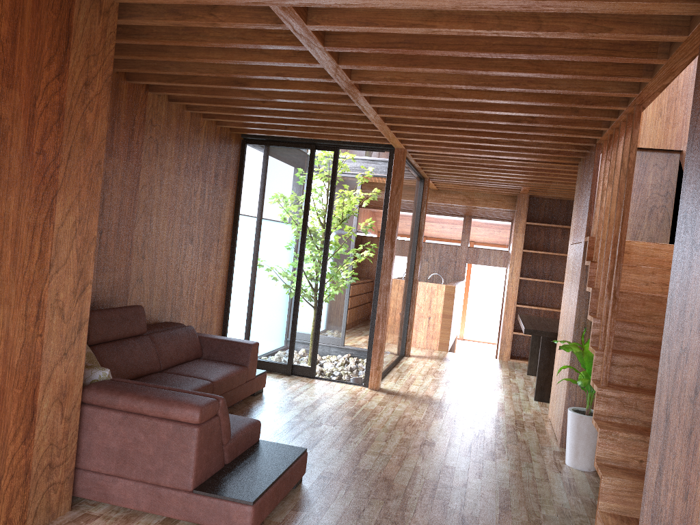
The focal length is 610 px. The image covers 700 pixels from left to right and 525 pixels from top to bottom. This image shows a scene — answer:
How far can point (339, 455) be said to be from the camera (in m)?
3.87

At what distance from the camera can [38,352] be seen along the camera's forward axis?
2.45 meters

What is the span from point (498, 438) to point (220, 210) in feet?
10.6

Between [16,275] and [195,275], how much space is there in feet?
10.3

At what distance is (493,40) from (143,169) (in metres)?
2.79

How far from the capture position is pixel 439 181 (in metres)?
7.91

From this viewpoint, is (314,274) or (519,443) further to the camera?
(314,274)

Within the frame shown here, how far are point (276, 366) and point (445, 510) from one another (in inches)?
121

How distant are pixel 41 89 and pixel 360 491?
249 cm

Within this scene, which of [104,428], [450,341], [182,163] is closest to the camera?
[104,428]

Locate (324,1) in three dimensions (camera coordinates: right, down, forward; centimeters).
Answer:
(-14, -105, 241)

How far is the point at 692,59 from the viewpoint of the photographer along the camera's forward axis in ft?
8.51

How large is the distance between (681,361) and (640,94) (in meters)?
1.75

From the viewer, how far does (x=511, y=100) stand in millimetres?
3591

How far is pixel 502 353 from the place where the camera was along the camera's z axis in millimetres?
8335

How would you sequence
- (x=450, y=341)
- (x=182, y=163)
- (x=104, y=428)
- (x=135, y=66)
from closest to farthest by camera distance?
(x=104, y=428)
(x=135, y=66)
(x=182, y=163)
(x=450, y=341)

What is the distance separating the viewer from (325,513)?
302 cm

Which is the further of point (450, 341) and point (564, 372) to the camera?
point (450, 341)

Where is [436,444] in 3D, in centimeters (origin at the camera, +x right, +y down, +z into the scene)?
(54, 127, 431)

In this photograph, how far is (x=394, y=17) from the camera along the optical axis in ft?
8.57

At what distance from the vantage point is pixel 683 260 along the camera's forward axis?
6.84 ft

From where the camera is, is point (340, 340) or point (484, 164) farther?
point (340, 340)

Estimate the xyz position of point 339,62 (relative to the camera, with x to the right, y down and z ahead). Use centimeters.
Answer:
(-11, -109, 324)
